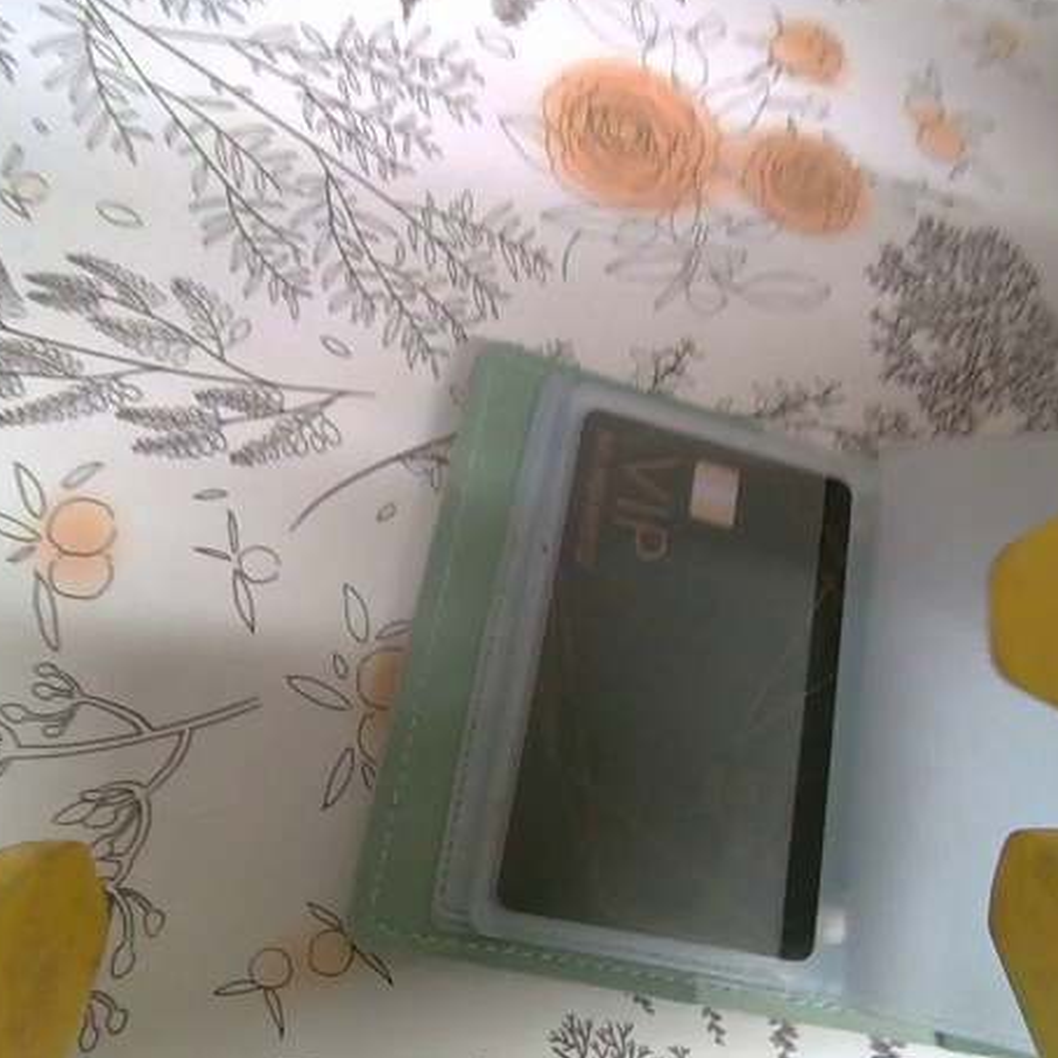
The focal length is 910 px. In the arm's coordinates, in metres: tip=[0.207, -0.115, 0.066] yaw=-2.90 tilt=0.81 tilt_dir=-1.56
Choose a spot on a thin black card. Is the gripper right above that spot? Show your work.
Thin black card: pixel (667, 816)
Going straight down, the gripper lands at: (474, 869)
Offset right in the picture ≈ 0.031 m
Offset up in the picture ≈ 0.008 m
Picture right, in the arm's axes = (cos(yaw), sin(yaw)) = (cos(-2.90), sin(-2.90)) = (-0.971, -0.239)
Picture up, in the arm's axes = (-sin(yaw), cos(yaw)) = (0.239, -0.971)
Move = offset right × picture right + offset up × picture up = 0.031 × (-0.971, -0.239) + 0.008 × (0.239, -0.971) = (-0.028, -0.015) m
Goal = tip + move = (0.207, -0.115) + (-0.028, -0.015) = (0.179, -0.130) m
Distance to move = √((-0.028)² + (-0.015)²) = 0.032 m
Lined up (within 0.02 m)? 0.032 ≥ 0.02, so no
